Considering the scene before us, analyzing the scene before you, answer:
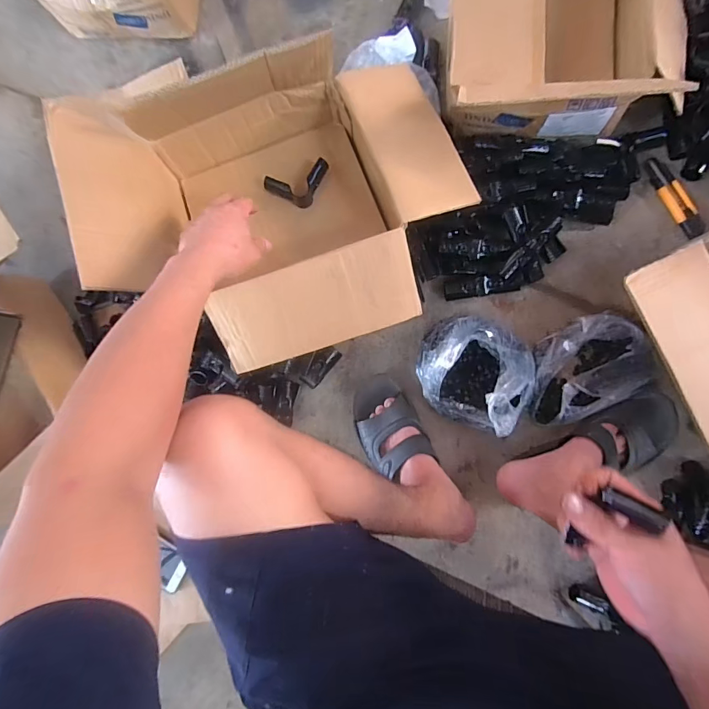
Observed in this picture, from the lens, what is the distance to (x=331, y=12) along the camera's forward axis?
0.819 metres

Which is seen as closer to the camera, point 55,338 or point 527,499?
point 527,499

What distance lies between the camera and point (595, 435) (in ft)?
2.054

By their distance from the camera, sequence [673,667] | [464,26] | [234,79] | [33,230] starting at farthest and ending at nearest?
1. [33,230]
2. [464,26]
3. [234,79]
4. [673,667]

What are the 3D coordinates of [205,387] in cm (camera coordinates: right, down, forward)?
(-25.5, 5.6, 69.8)

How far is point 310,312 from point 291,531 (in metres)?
0.308

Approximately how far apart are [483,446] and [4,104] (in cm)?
120.8

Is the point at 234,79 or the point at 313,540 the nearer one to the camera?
the point at 313,540

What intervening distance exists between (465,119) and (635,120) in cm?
32.8

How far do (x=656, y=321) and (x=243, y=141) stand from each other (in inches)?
27.15

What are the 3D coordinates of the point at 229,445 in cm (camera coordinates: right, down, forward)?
(-11.7, 8.5, 38.0)

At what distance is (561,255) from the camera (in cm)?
70.2

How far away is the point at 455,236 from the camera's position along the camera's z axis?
70.3 centimetres

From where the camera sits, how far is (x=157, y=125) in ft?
1.926

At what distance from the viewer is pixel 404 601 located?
40.4 centimetres

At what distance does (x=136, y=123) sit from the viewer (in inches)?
22.00

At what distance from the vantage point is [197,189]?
72.3 cm

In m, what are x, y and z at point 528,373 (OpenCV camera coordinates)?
(0.273, 0.030, 0.637)

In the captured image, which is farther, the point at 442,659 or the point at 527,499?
the point at 527,499

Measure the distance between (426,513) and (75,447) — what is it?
1.435ft

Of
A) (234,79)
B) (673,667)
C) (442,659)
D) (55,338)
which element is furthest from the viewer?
(55,338)

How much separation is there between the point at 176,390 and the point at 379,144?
18.25 inches

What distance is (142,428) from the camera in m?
0.305
